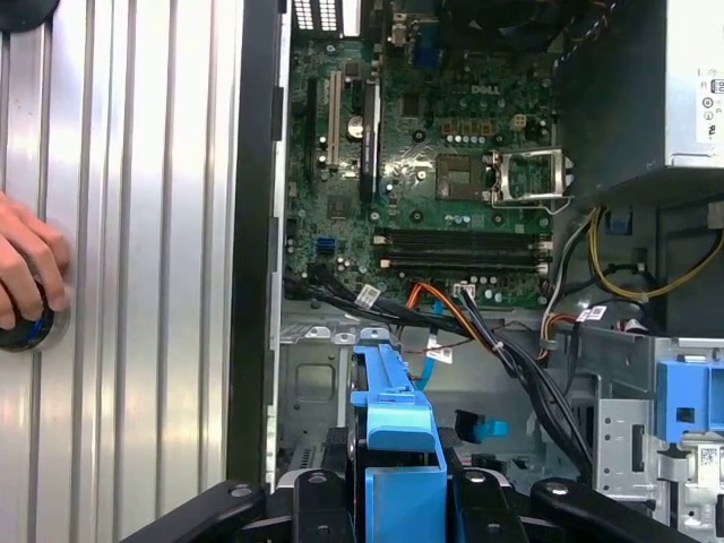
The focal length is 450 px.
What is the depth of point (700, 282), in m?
0.359
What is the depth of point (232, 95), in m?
0.431
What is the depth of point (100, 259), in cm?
42.3
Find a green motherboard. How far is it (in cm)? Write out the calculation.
Position in the image: (464, 108)
Endpoints: (411, 283), (426, 69)
Size in pixels = √((426 - 411)² + (283 - 69)²) = 215 px
True size ≈ 19.9 cm
Distance from the camera = focal length × true size / size in pixels = 450 × 19.9 / 215 = 41.7 cm
